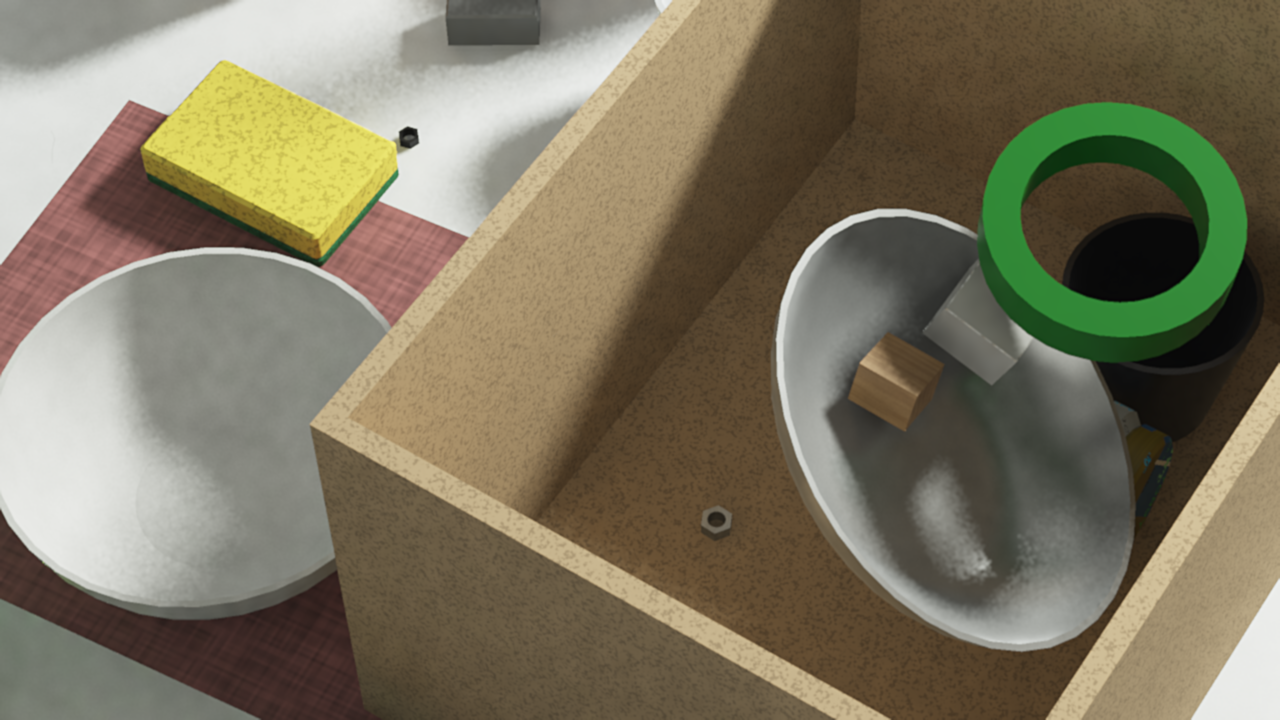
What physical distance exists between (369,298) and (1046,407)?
335 mm

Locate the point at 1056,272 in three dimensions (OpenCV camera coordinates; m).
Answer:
(0.195, -0.041, 1.463)

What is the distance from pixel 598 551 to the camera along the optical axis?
1.38m

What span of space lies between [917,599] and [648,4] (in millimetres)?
439

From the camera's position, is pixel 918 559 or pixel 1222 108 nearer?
pixel 918 559

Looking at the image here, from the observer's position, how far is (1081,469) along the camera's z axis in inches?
51.70

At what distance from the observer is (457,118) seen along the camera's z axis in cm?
152.8

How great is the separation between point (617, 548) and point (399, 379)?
0.733 ft

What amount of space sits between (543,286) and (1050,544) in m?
0.24

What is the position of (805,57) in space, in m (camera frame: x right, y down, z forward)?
(0.075, -0.137, 1.417)

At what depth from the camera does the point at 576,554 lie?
44.34 inches

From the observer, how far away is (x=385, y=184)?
4.914 feet

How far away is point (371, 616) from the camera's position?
126.1cm

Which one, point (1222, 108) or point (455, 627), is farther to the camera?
point (1222, 108)

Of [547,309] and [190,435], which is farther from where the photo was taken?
[190,435]

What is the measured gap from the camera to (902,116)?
1.49 m

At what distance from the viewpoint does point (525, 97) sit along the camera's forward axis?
1534 millimetres
